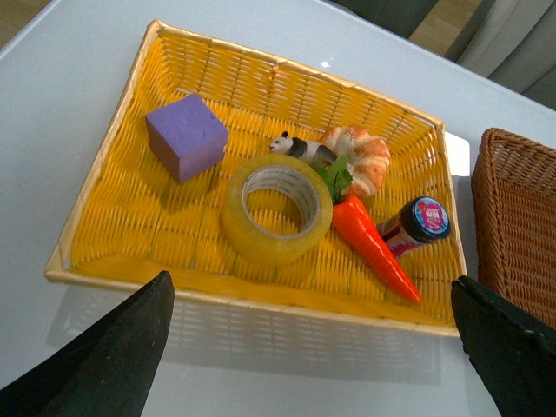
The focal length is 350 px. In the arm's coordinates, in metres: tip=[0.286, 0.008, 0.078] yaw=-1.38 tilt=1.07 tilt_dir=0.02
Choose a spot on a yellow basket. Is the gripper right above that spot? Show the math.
Yellow basket: at (135, 225)
Where the gripper would land: (194, 367)
Error right in the image ≈ -0.076 m
Error up in the image ≈ 0.124 m
Image right, in the arm's axes = (cos(yaw), sin(yaw)) = (cos(-1.38), sin(-1.38)) = (0.190, -0.982)
Image up, in the arm's axes = (-sin(yaw), cos(yaw)) = (0.982, 0.190)
Move = error right · image right + error up · image up = -0.076 · (0.190, -0.982) + 0.124 · (0.982, 0.190) = (0.107, 0.098) m
Goal = tip + move = (0.286, 0.008) + (0.107, 0.098) = (0.393, 0.106) m
Distance to move = √(0.107² + 0.098²) = 0.145 m
Lined up (within 0.02 m)? 0.145 ≥ 0.02, so no
